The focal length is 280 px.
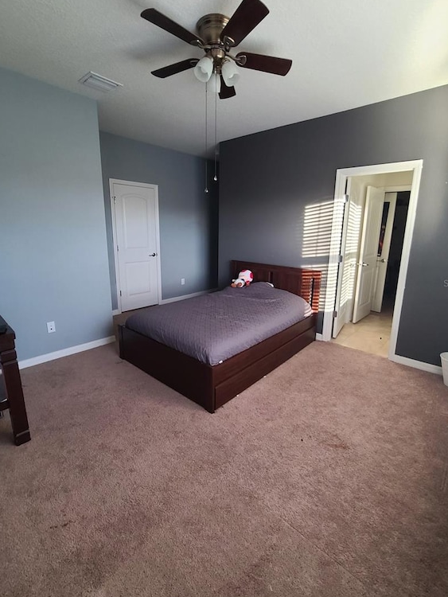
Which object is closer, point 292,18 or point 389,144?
point 292,18

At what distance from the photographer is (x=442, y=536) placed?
4.46 ft

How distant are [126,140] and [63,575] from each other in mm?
4538

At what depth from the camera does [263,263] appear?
3.98 meters

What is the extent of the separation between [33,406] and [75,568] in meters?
1.38

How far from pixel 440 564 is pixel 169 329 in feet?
6.75

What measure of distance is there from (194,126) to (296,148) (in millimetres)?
1351

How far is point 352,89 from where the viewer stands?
241 centimetres

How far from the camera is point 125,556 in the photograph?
51.1 inches

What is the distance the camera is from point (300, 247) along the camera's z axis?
141 inches

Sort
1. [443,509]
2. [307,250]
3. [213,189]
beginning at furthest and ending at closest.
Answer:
[213,189] > [307,250] > [443,509]

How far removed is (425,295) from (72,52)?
372cm

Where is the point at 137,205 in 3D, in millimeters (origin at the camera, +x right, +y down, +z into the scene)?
(-1373, -1491, 4325)

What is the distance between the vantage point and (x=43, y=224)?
8.85ft

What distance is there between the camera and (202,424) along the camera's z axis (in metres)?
2.08

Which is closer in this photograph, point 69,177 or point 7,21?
point 7,21

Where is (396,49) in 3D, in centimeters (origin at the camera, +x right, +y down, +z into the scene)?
(124, -179, 185)

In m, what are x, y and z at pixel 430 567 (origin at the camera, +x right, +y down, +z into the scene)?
(0.89, 1.16, 1.24)

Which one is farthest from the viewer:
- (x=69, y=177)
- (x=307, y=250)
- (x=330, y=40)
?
(x=307, y=250)

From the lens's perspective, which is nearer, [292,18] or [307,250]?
[292,18]

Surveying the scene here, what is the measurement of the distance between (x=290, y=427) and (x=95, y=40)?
123 inches

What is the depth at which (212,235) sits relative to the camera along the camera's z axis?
564 centimetres

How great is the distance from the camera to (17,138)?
95.3 inches
